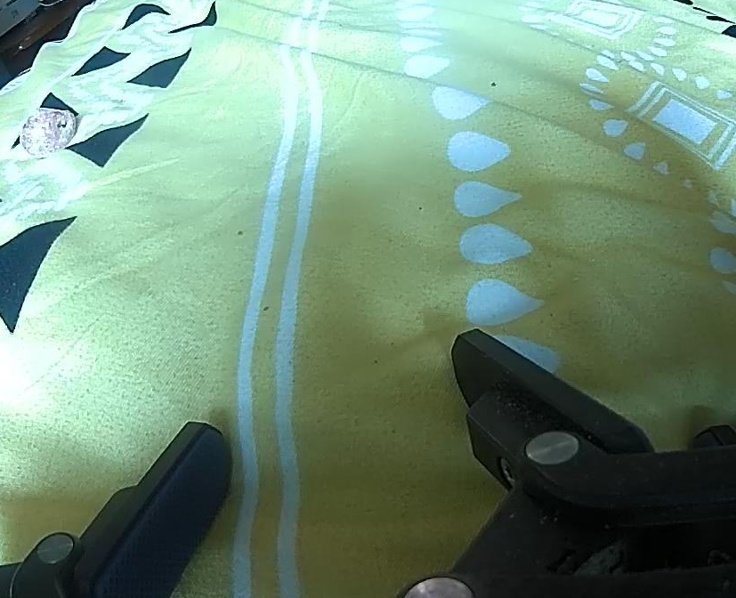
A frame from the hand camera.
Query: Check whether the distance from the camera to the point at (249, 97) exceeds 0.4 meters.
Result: Yes.
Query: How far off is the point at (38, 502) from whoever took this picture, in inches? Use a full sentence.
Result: The camera is separated from the point at (38, 502) by 11.0 inches.
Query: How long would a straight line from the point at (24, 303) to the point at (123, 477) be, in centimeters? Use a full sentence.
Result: The Euclidean distance from the point at (24, 303) to the point at (123, 477) measures 15.8 centimeters.
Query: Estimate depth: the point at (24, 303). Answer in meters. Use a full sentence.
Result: From the lens, the point at (24, 303) is about 0.355 meters away.
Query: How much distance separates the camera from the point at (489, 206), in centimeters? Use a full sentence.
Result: From the lens, the point at (489, 206) is about 40.4 centimeters away.
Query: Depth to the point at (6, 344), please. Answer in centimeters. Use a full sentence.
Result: The range from the camera to the point at (6, 344) is 33.4 centimeters.
